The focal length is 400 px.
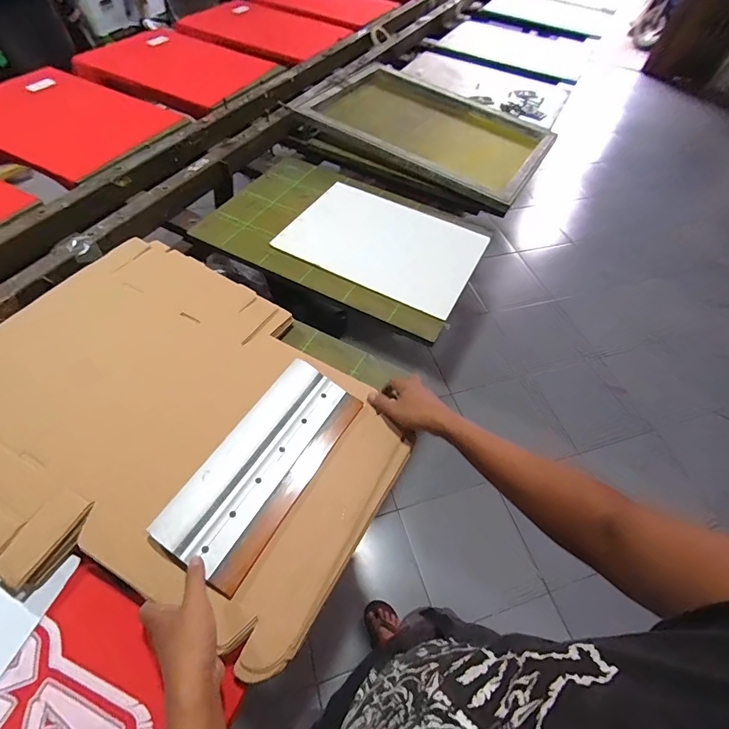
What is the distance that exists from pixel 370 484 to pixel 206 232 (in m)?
0.663

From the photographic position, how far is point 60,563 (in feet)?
1.629

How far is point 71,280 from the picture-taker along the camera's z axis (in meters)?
0.685

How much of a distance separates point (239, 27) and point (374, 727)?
2098 millimetres

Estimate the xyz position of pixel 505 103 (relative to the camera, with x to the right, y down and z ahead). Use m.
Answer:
(0.478, -0.884, 1.352)

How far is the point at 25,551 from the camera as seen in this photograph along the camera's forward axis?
47.5cm

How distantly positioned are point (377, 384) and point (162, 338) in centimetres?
35.8

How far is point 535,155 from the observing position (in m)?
1.120

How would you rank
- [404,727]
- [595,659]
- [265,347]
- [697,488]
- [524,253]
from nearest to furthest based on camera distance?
[595,659] → [404,727] → [265,347] → [697,488] → [524,253]

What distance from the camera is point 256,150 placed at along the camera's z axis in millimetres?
1051

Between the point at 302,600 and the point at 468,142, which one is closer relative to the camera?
the point at 302,600

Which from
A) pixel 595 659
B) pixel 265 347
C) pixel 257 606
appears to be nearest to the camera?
pixel 595 659

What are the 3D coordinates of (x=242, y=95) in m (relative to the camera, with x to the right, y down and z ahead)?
(-0.360, -0.795, 1.176)

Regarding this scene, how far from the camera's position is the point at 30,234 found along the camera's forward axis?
793 mm

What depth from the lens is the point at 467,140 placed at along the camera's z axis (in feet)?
4.128

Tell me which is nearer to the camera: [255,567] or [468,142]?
[255,567]

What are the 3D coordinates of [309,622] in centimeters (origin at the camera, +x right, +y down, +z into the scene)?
(-6.4, 30.1, 46.6)

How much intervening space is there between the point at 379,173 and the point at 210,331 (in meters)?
0.730

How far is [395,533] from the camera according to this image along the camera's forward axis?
1.405 meters

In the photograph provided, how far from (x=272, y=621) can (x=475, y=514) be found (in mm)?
1195

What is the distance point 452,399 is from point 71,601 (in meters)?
1.457

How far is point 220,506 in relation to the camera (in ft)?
1.643

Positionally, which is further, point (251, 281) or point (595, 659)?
point (251, 281)
